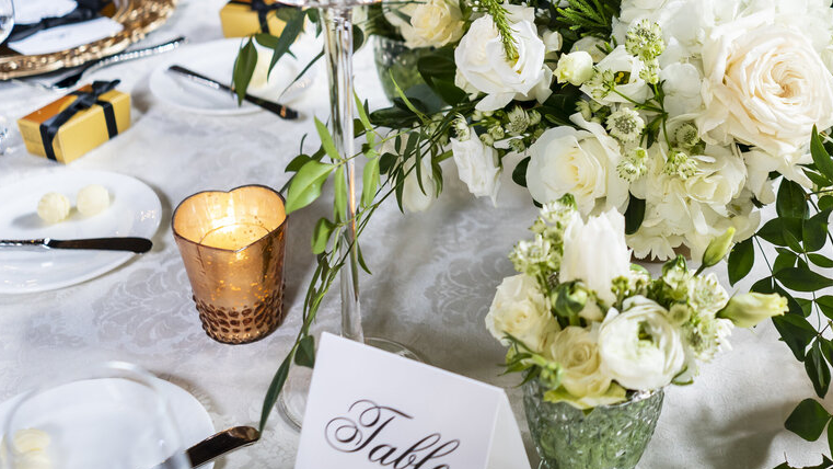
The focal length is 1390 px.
Which would the camera see as farther away: point (706, 310) or the white dinner plate at (220, 72)?
=> white dinner plate at (220, 72)
Which would the camera see as farther away: the white flower arrangement in small vase at (606, 346) or the silver knife at (233, 94)?
=> silver knife
Which would the camera see as farther away: point (16, 332) or point (218, 144)?
=> point (218, 144)
In this picture, how far from the camera is point (100, 426) in mm?
=> 761
Judging from the image, how far is the white dinner plate at (220, 72) from the white flower arrangement in small vase at (606, 346) in mm?
=> 661
